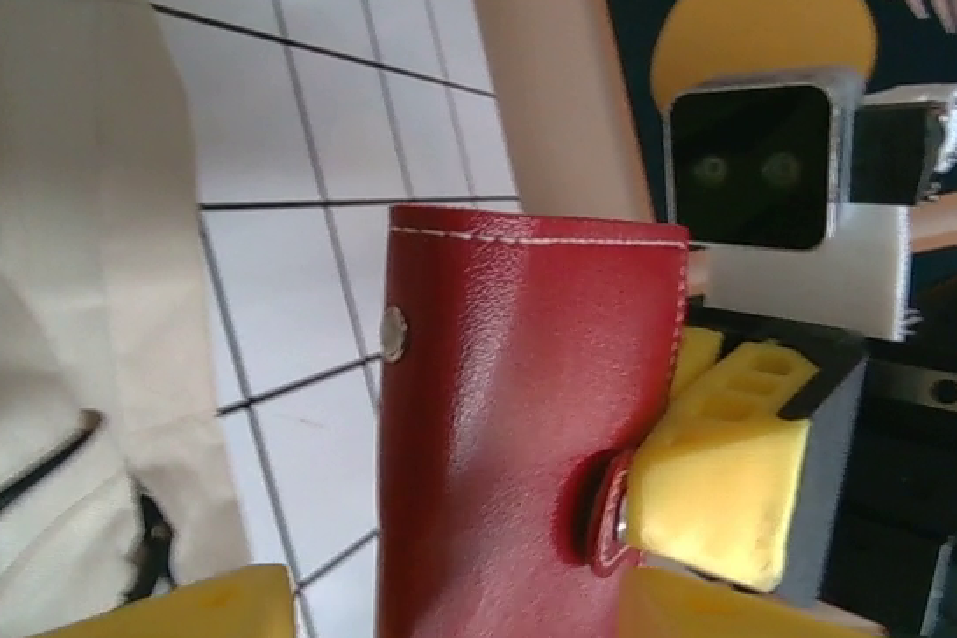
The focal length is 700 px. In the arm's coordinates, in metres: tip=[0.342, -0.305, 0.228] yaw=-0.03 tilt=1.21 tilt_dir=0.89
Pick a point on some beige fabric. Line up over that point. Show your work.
Beige fabric: pixel (48, 272)
Where the gripper would land: (398, 599)
Error right in the image ~ 0.012 m (as if seen from straight overhead; perspective puts the point's pixel left of the landing spot)
Error up in the image ~ 0.098 m
Image right, in the arm's axes = (cos(yaw), sin(yaw)) = (cos(-0.03), sin(-0.03)) = (1.000, -0.030)
Image up, in the arm's axes = (-sin(yaw), cos(yaw)) = (0.030, 1.000)
Move = error right * image right + error up * image up = 0.012 * (1.000, -0.030) + 0.098 * (0.030, 1.000) = (0.015, 0.098) m
Goal = tip + move = (0.342, -0.305) + (0.015, 0.098) = (0.357, -0.207) m
Length of the move = sqrt(0.015**2 + 0.098**2) = 0.099 m
Lined up before moving (within 0.02 m)? 0.099 >= 0.02, so no
